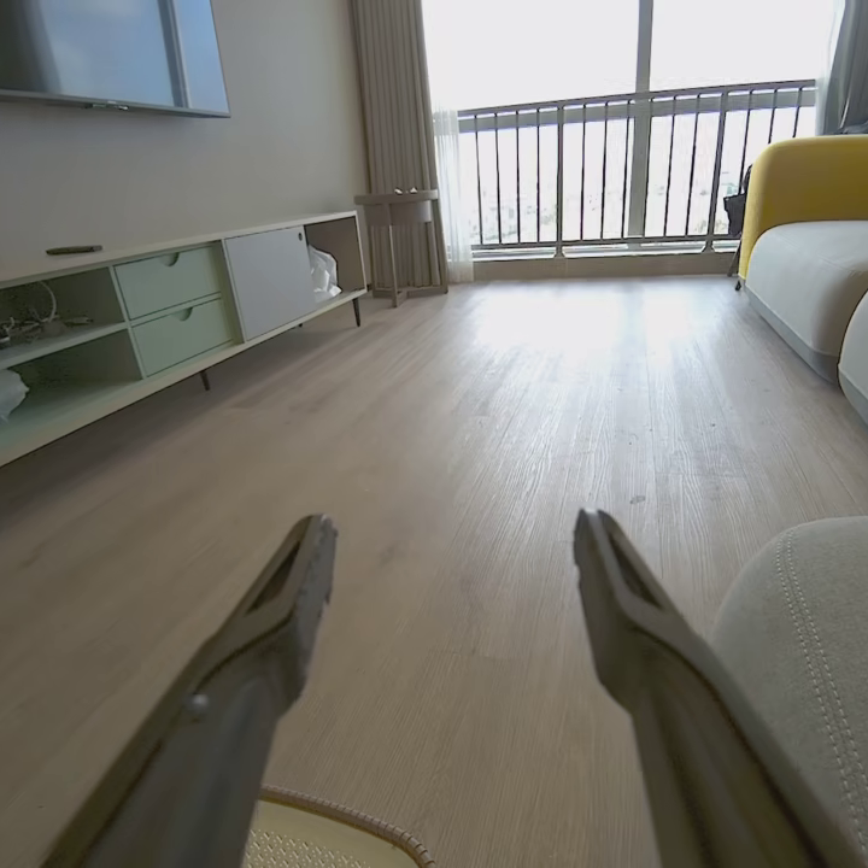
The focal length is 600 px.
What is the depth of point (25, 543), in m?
1.194
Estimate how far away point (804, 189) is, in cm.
220.4
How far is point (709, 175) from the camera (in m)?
3.068
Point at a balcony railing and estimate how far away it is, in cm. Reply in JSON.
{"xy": [570, 194], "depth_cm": 325.1}
